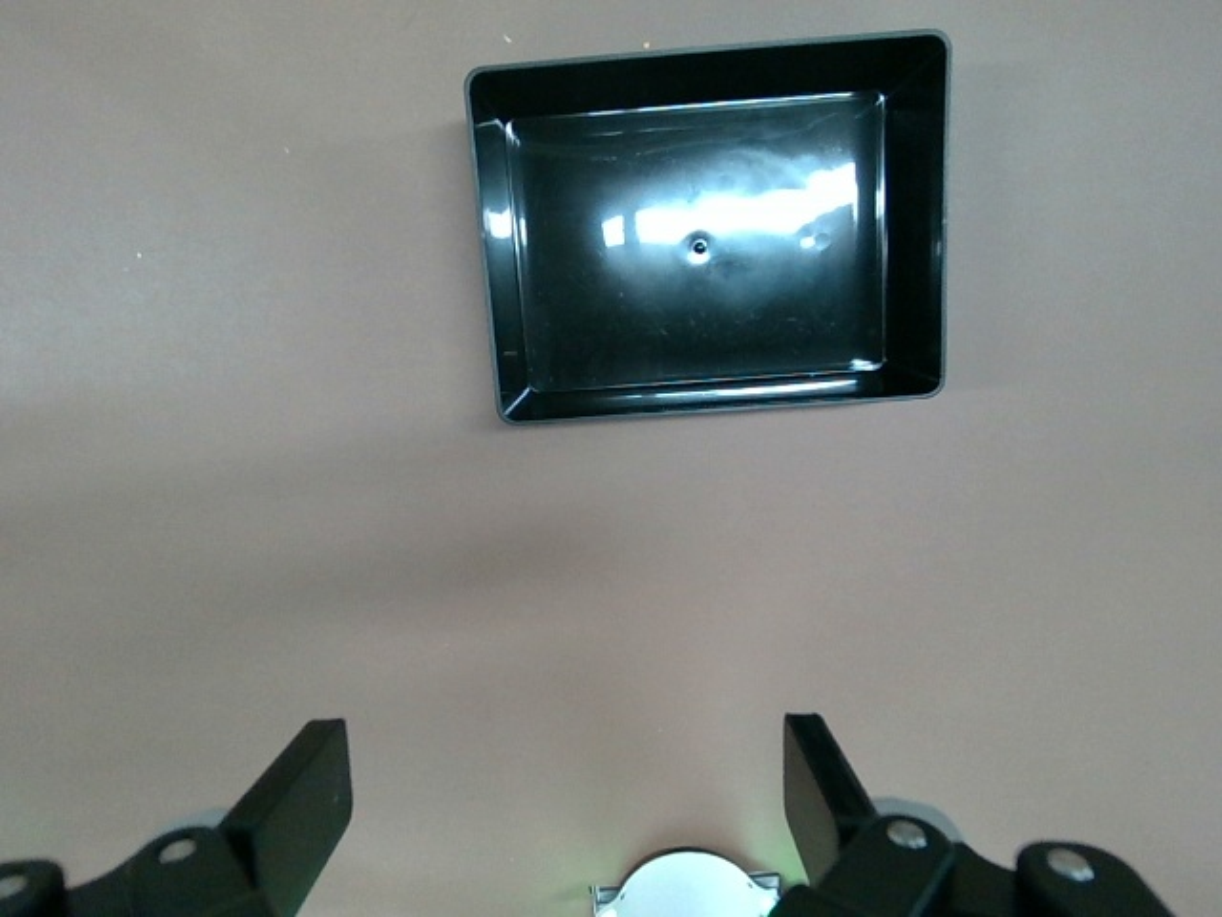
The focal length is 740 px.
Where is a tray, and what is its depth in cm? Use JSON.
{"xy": [715, 224], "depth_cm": 60.0}
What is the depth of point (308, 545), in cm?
66.6
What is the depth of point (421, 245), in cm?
60.9
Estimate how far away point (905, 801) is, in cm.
70.3
